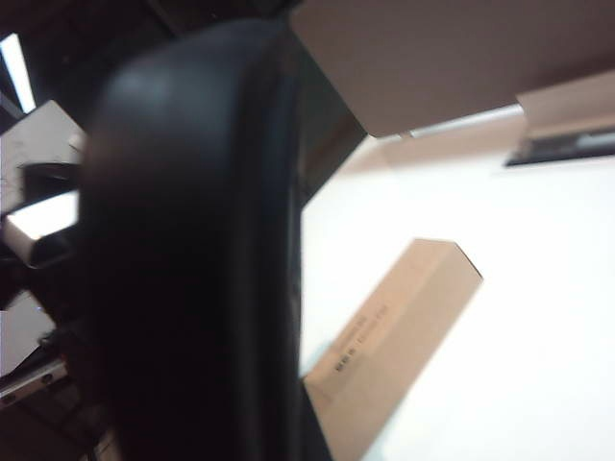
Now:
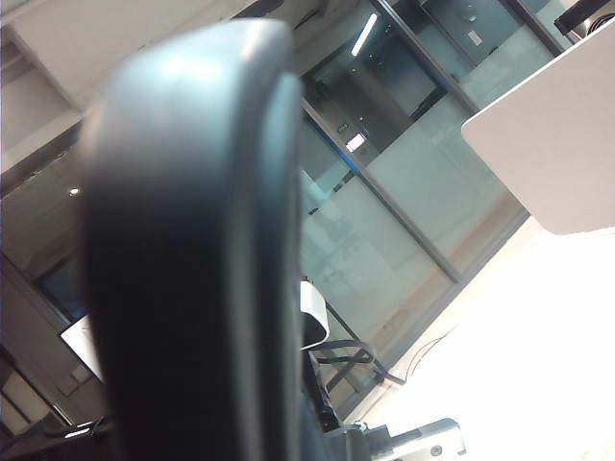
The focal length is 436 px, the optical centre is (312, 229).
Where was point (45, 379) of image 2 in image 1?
out of view
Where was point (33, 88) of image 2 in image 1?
out of view
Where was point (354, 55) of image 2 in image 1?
out of view
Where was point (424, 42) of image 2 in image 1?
out of view
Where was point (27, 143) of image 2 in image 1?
out of view
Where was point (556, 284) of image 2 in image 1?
[375, 185]
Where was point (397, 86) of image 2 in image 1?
out of view
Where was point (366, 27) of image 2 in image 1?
out of view
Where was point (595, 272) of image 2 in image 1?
[406, 172]
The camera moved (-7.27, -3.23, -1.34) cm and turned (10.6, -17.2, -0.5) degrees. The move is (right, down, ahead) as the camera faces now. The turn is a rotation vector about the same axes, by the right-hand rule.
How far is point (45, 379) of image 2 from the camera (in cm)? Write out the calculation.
In image 1: out of view, so can't triangulate
Estimated depth ≈ 240.0 cm
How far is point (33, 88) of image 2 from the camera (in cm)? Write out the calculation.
In image 1: out of view, so can't triangulate
Estimated depth ≈ 206.4 cm
